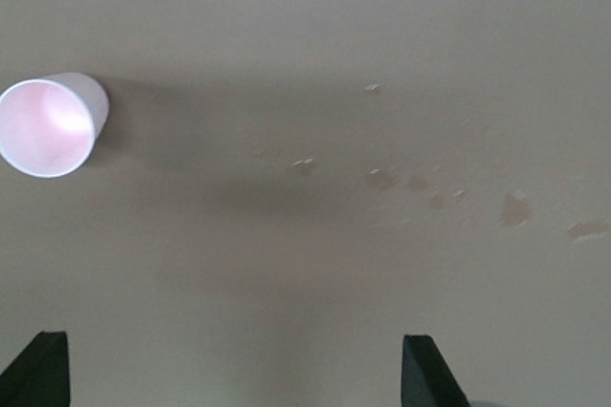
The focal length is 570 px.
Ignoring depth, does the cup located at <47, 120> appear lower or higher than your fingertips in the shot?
Higher

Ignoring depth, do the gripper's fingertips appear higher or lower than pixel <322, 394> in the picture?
Higher

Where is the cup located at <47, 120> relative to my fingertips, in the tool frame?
Left by 187 mm, up by 45 mm, forward by 329 mm

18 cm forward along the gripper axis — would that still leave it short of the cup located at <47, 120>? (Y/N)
Y

